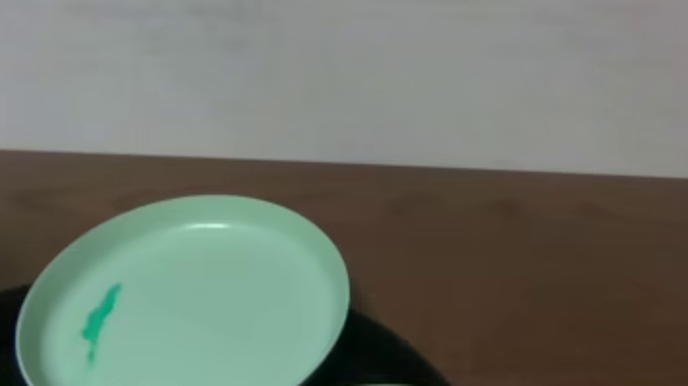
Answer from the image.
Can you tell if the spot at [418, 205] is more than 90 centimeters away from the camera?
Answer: No
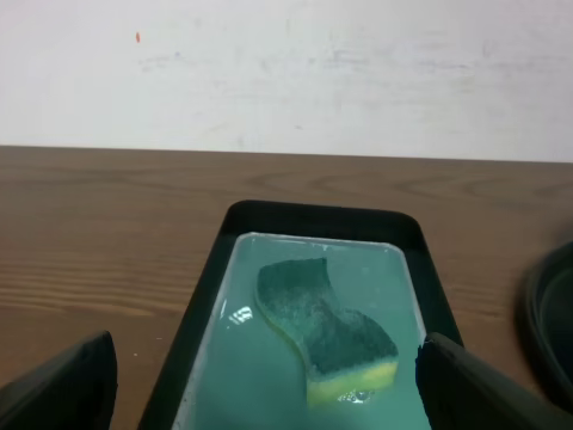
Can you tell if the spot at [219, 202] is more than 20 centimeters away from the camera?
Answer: Yes
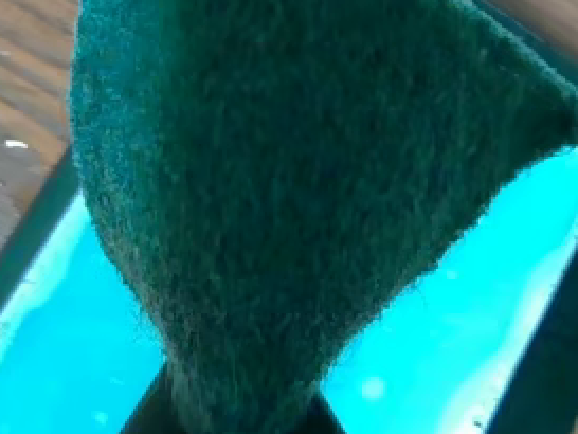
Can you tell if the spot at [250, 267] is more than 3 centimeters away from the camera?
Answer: Yes
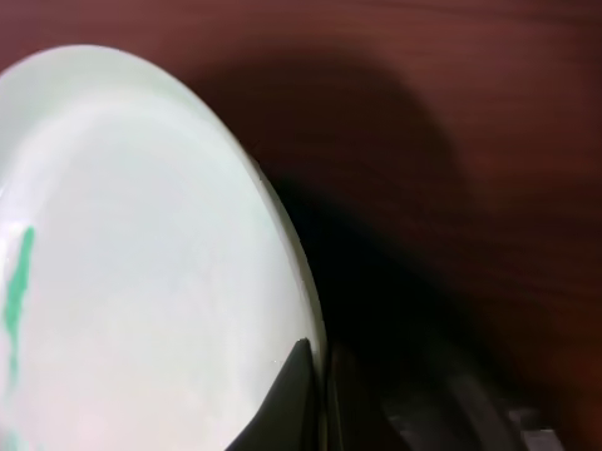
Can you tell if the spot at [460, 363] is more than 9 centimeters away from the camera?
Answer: Yes
